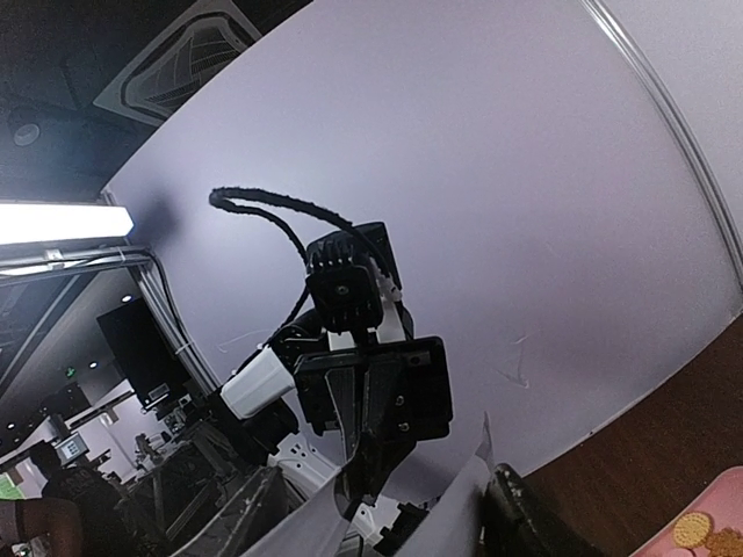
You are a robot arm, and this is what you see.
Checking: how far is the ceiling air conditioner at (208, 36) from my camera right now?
180.4cm
